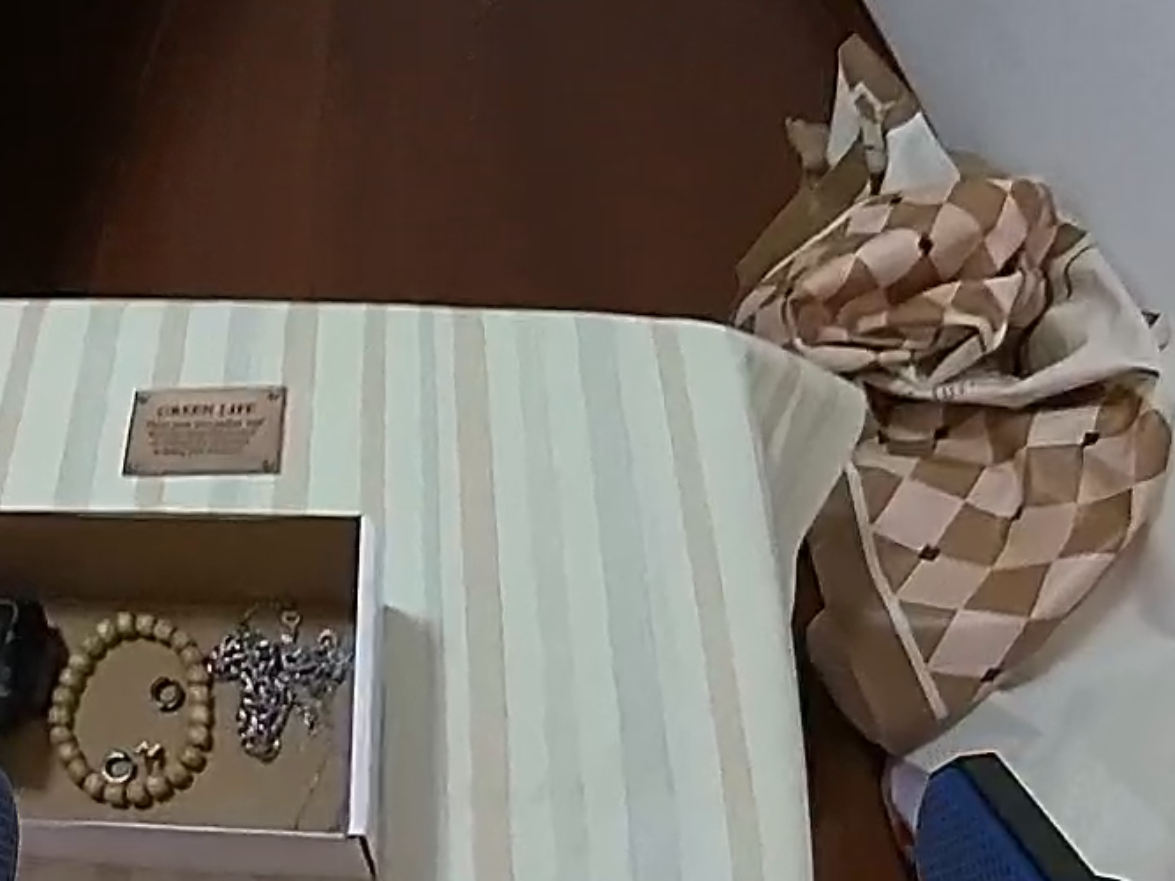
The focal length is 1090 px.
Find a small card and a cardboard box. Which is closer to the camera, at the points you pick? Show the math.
Small card: pixel (184, 434), depth ≈ 49.8 cm
Cardboard box: pixel (203, 570), depth ≈ 42.3 cm
Compare the depths: 42.3 < 49.8
Answer: cardboard box
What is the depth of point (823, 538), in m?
0.798
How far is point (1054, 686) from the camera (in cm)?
72.0
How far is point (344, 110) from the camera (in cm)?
133.3
